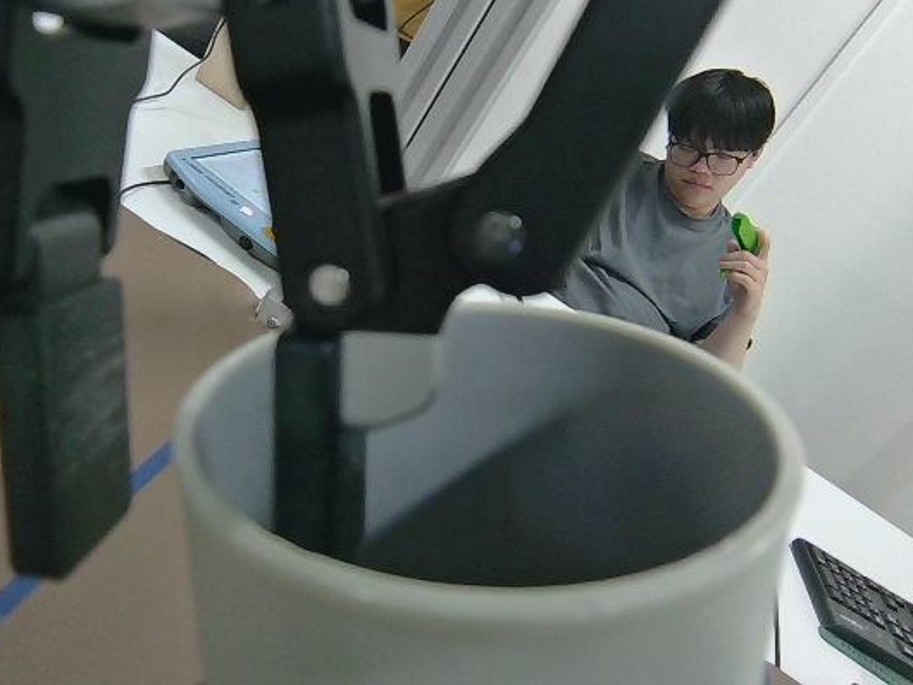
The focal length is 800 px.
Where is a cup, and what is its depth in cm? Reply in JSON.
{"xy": [583, 503], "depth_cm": 14.1}
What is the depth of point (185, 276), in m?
0.58
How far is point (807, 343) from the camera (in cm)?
234.8
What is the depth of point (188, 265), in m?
0.60
